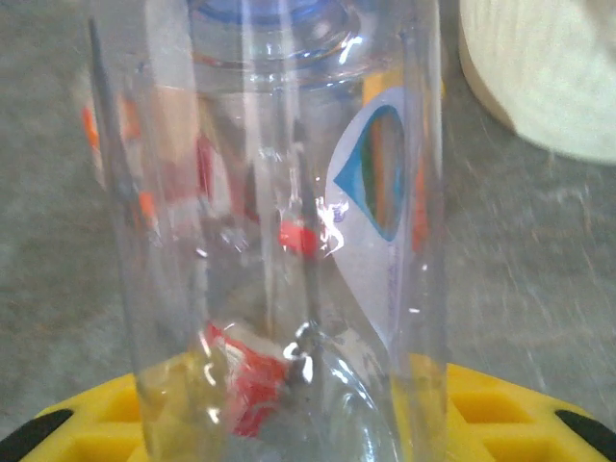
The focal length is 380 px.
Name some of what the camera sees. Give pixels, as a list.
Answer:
- clear bottle [290, 241]

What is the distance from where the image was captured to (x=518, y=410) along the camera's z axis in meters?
0.07

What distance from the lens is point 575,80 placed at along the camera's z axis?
183mm

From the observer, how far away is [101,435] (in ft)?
0.19

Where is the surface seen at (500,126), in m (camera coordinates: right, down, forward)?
(0.138, -0.074, 0.274)

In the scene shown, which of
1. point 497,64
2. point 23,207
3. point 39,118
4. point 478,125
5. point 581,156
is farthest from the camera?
point 39,118

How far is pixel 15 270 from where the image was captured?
0.36 metres

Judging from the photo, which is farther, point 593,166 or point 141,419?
point 593,166

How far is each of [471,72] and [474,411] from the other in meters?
0.26

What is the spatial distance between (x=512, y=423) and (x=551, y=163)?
0.24 meters

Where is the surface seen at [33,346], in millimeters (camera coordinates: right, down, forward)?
(-247, 105, 330)

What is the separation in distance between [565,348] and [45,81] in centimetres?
58.0

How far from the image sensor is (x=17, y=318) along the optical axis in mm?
345

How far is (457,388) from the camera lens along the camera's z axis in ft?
0.23

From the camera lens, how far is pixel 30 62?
18.53 inches

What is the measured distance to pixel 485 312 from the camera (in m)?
0.24

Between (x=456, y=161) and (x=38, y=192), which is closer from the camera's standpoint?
(x=456, y=161)
